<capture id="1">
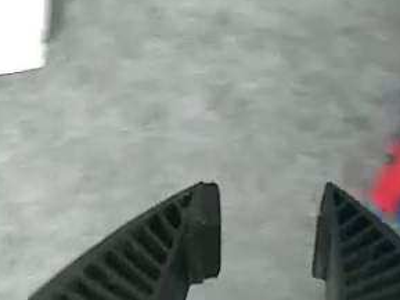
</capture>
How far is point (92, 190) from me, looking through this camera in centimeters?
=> 26.5 centimetres.
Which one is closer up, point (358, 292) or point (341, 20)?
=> Point (358, 292).
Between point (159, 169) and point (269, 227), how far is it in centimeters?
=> 5.2 centimetres.
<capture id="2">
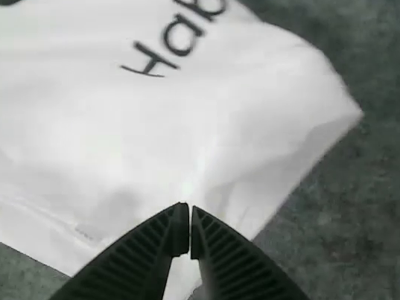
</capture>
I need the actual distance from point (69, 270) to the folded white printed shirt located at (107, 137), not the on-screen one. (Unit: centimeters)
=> 8.8 centimetres.
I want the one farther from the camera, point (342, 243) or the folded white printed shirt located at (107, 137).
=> Point (342, 243).
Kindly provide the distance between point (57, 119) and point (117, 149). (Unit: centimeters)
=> 3.3 centimetres.
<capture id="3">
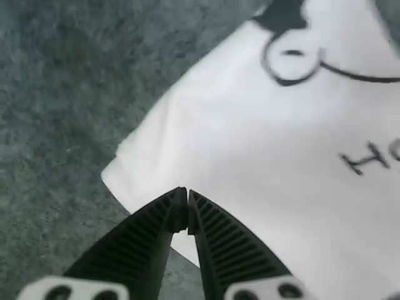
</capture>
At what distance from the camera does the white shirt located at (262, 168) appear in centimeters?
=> 16.7 centimetres.
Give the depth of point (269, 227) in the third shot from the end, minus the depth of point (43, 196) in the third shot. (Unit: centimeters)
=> 9.5 centimetres.
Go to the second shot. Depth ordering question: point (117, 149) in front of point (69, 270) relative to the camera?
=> Yep.
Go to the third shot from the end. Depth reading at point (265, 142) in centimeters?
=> 25.3 centimetres.
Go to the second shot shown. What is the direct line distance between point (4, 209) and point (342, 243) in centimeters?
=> 18.6 centimetres.
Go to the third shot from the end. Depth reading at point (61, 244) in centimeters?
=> 27.3 centimetres.
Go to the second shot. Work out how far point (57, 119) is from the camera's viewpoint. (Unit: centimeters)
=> 16.6 centimetres.
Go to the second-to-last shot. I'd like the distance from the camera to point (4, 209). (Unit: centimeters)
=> 18.2 centimetres.
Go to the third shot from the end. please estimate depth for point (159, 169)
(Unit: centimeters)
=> 26.0 centimetres.
